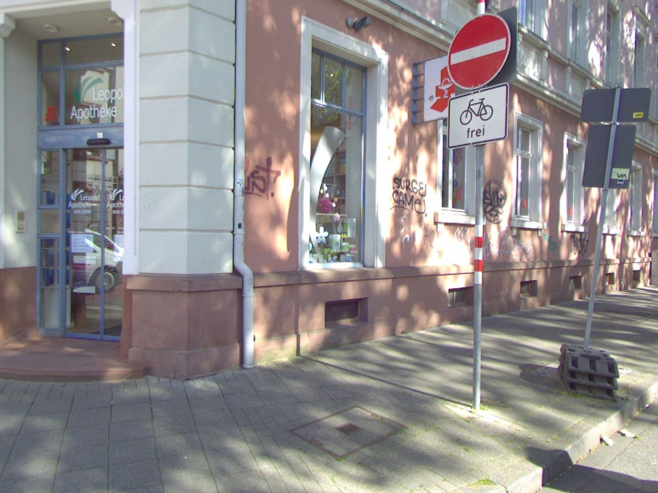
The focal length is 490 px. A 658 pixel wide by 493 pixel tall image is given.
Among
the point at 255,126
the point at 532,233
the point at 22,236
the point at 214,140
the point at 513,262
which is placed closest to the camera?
the point at 214,140

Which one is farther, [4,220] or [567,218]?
[567,218]

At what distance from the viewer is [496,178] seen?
8861 mm

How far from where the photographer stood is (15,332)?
17.4 feet

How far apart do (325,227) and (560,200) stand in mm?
6613

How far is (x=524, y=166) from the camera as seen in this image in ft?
32.7

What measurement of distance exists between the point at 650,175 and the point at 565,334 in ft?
37.0

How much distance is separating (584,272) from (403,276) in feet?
23.0

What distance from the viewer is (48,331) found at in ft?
18.5

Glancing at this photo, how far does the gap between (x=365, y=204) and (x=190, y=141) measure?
286 centimetres

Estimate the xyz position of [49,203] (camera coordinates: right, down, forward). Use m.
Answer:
(-3.31, -0.49, 5.63)

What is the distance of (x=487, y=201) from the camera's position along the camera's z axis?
28.3ft

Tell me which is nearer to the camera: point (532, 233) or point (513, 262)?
point (513, 262)

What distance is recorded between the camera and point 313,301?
222 inches

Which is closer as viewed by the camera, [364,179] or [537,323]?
[364,179]

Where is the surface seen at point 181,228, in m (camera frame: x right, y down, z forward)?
(-1.38, -0.16, 4.52)

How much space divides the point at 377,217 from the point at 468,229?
224 centimetres

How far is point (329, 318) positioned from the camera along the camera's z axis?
256 inches

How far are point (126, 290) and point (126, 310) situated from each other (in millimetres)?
179

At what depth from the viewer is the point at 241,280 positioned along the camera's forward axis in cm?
480

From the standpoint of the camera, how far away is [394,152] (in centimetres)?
677

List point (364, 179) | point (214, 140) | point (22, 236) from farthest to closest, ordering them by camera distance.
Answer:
point (364, 179), point (22, 236), point (214, 140)

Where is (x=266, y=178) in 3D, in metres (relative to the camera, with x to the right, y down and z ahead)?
(-0.66, -0.69, 5.16)
